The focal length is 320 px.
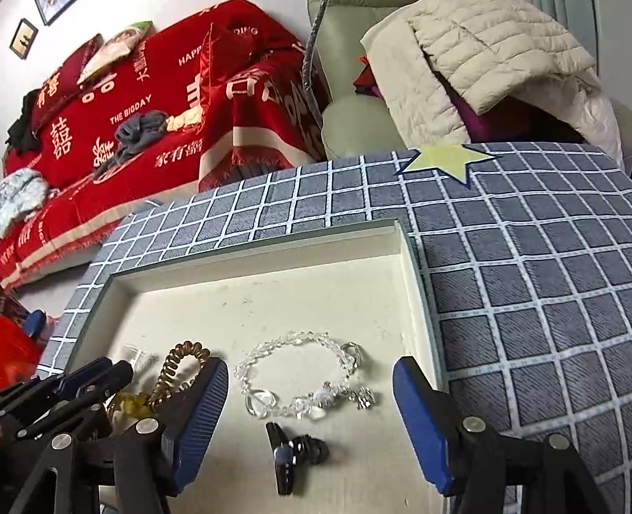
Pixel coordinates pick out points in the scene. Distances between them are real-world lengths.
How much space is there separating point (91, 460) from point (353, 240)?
8.51 inches

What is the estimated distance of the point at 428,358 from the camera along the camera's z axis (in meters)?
0.152

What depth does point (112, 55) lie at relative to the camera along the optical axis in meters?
1.123

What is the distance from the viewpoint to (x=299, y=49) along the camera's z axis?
1.235 metres

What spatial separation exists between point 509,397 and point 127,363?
0.263m

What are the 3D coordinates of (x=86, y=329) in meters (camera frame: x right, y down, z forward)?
(-0.220, 0.065, 0.237)

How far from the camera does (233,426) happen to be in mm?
172

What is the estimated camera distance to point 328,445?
153 mm

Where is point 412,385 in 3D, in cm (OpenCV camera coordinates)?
(3.2, 4.2, 9.4)

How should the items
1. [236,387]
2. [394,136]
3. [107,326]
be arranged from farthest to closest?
[394,136] → [107,326] → [236,387]

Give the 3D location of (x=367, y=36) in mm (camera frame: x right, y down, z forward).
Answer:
(136, -574, 662)

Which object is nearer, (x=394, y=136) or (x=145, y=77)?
(x=394, y=136)

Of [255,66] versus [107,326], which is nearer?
[107,326]

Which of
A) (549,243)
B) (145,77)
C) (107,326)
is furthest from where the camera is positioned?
(145,77)

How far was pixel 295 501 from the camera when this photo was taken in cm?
13.1

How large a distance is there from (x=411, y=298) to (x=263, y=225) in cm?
17.9

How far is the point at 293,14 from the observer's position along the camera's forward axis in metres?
1.209

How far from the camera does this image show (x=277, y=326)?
22.3 centimetres

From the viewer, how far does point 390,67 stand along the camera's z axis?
58.4cm

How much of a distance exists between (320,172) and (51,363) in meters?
0.399

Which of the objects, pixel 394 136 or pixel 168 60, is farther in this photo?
pixel 168 60

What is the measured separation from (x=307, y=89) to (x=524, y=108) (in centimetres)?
50.4

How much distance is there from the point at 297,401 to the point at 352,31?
114.2 centimetres
